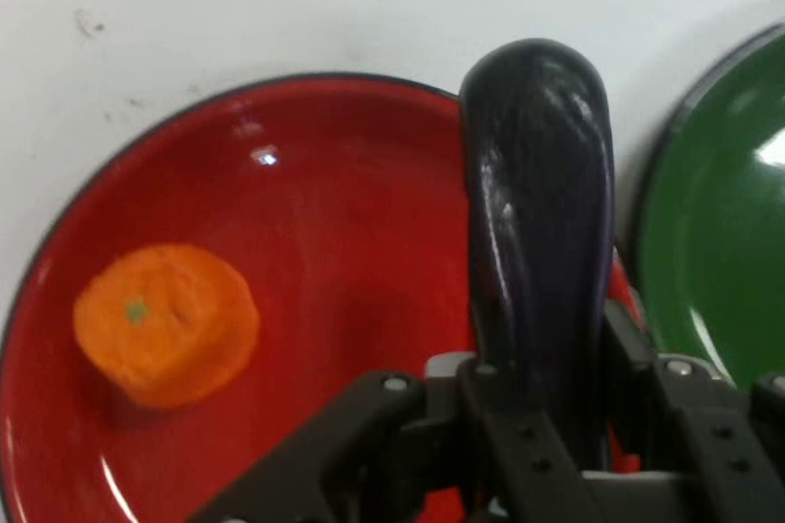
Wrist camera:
object width the orange fruit ... 6.0 cm
which farther the orange fruit vs the eggplant ... the orange fruit
3D dist the orange fruit at (166, 321) to the eggplant at (536, 224) ... 18.1 cm
